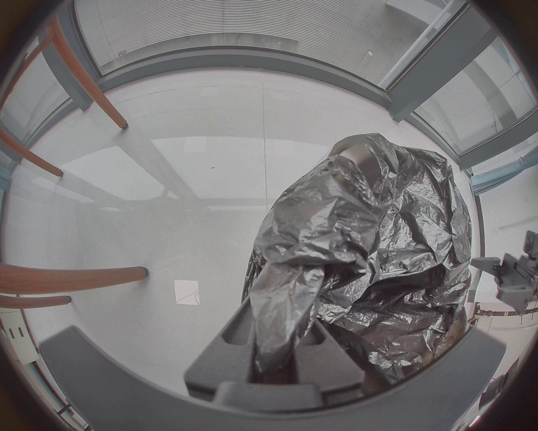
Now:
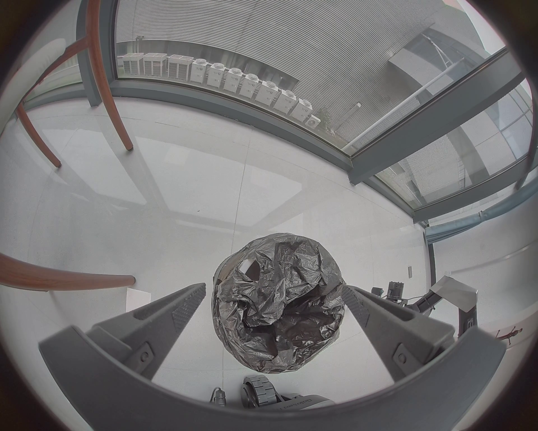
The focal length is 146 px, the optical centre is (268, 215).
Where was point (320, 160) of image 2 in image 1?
[353, 96]
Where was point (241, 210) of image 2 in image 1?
[273, 157]
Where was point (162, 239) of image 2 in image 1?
[174, 213]
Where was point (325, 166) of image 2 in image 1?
[361, 102]
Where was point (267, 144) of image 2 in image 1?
[286, 83]
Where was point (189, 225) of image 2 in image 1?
[206, 188]
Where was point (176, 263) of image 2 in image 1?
[197, 241]
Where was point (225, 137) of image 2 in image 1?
[233, 84]
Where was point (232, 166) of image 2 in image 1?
[248, 110]
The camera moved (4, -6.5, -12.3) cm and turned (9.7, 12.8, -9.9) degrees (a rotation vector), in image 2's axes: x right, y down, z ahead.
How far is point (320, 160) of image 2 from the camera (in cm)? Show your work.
In image 1: (353, 96)
Lens distortion: too large to triangulate
Depth by eye ≈ 73.6 cm
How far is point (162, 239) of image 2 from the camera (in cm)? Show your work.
In image 1: (174, 213)
Lens distortion: too large to triangulate
Depth by eye ≈ 34.1 cm
